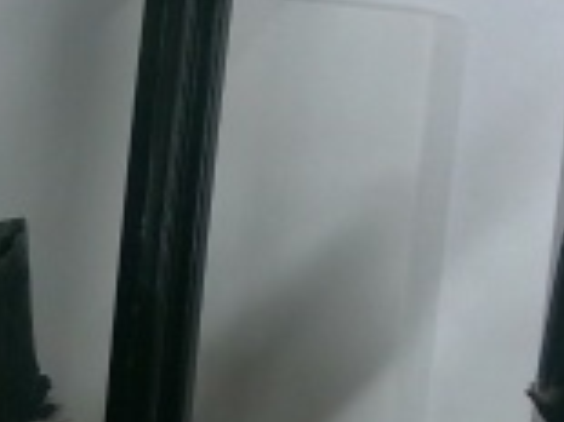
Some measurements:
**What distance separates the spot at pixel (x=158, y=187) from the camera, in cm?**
9.3

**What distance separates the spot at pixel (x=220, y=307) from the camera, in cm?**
14.2

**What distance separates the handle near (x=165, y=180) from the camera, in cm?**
9.3

